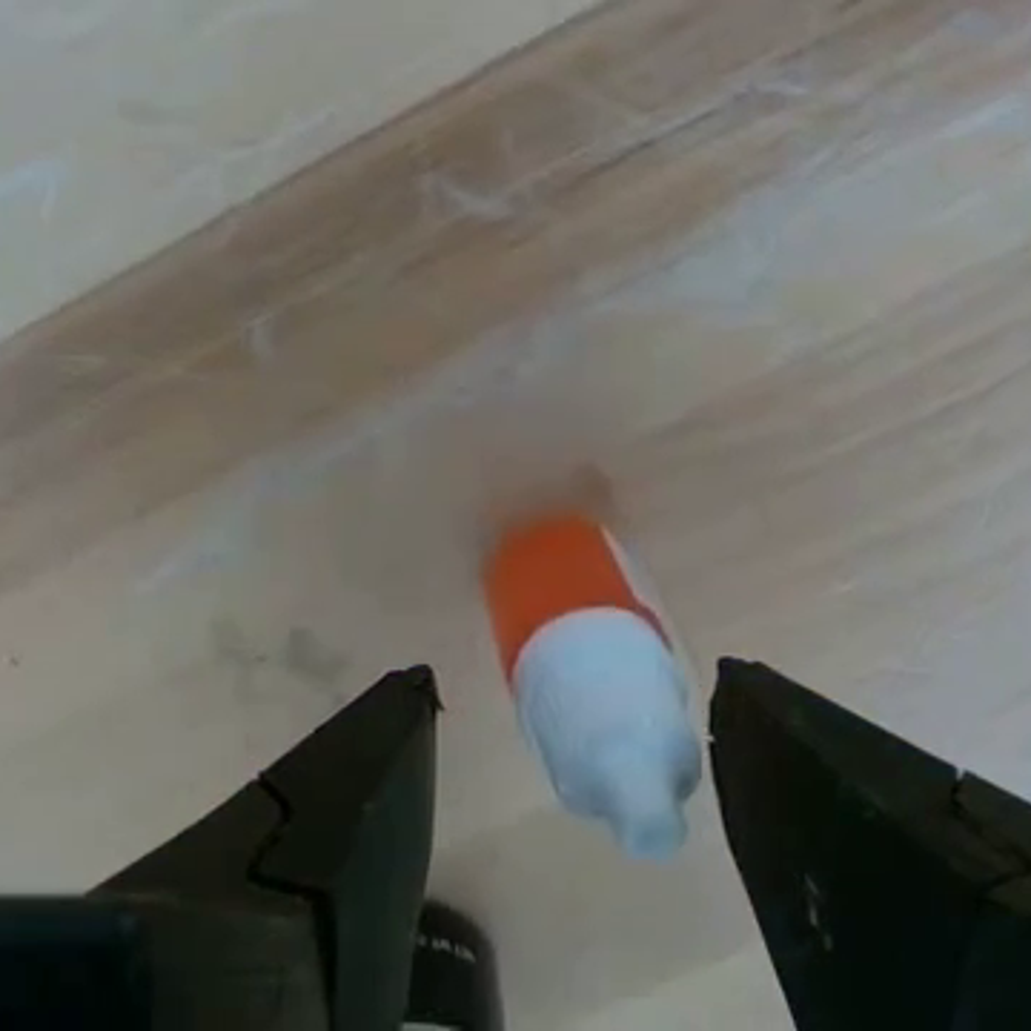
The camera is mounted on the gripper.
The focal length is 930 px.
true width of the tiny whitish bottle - 0.018 meters.
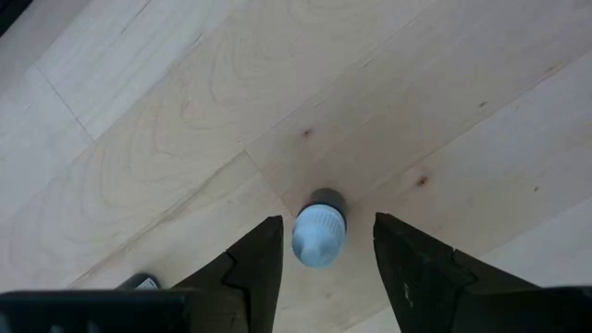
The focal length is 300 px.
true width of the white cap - 0.017 meters.
